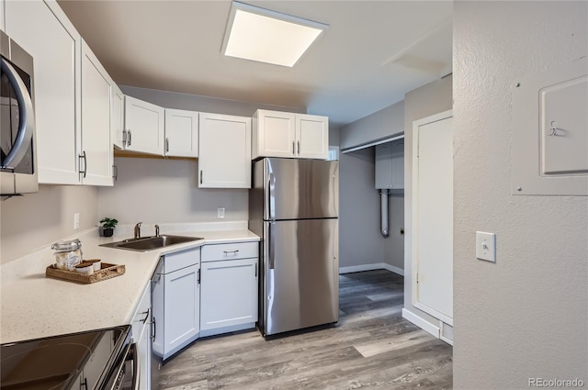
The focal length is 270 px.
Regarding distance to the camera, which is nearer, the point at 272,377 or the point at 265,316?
the point at 272,377

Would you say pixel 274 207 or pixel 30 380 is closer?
pixel 30 380

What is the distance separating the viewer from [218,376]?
6.39 feet

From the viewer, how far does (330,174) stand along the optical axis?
2662mm

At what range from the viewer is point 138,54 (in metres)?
2.10

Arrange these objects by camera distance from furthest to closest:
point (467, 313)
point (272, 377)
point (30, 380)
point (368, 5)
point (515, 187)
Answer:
point (272, 377) → point (368, 5) → point (467, 313) → point (515, 187) → point (30, 380)

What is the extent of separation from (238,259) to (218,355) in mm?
780

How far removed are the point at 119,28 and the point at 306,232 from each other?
207 cm

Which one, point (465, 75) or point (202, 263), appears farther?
point (202, 263)

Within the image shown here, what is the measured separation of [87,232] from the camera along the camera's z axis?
2.25 m

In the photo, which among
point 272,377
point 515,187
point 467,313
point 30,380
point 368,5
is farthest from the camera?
point 272,377

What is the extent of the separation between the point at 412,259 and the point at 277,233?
4.76ft

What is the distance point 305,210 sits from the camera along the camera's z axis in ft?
8.39

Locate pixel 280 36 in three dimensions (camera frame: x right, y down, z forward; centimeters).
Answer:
(-9, -109, 187)

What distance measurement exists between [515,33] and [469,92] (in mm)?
235

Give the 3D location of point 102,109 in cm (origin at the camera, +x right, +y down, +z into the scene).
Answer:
(-119, -53, 168)

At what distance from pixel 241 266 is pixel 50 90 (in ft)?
6.13

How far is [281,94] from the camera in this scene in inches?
116

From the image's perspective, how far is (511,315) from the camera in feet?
3.27

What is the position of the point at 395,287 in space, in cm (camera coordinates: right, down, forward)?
(144, 131, 385)

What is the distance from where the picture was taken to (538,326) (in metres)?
0.92

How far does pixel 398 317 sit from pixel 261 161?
220 centimetres

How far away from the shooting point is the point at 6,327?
88cm
